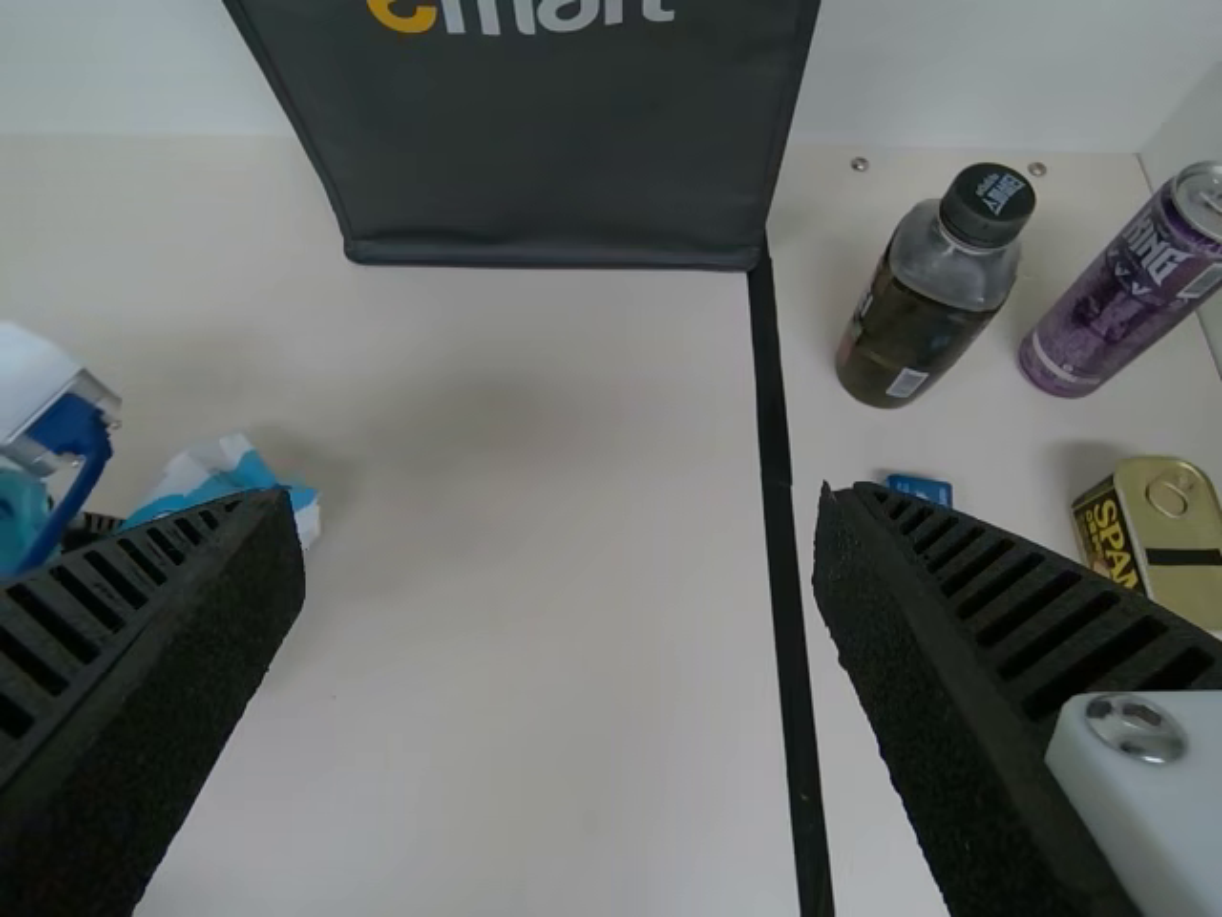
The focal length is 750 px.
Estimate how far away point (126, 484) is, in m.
0.467
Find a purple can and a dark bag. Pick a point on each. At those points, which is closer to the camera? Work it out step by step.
Purple can: pixel (1159, 268), depth ≈ 39.3 cm
Dark bag: pixel (478, 132), depth ≈ 44.0 cm
Depths: 39.3 < 44.0
Answer: purple can
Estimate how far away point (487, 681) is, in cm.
42.0
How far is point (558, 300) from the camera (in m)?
0.530
